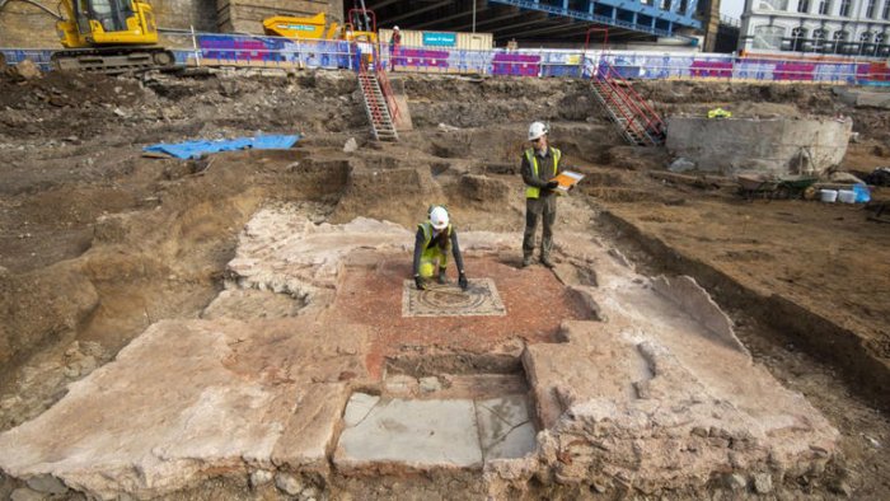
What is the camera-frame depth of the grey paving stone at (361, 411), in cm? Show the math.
Edge pixels: (373, 395), (346, 426)
True size across the view ≈ 31.1 cm
Apparent size = √((373 - 346)² + (426 - 395)²) = 41 px
Focal length ≈ 470 px
Depth = focal length × true size / apparent size = 470 × 31.1 / 41 = 356.5 cm
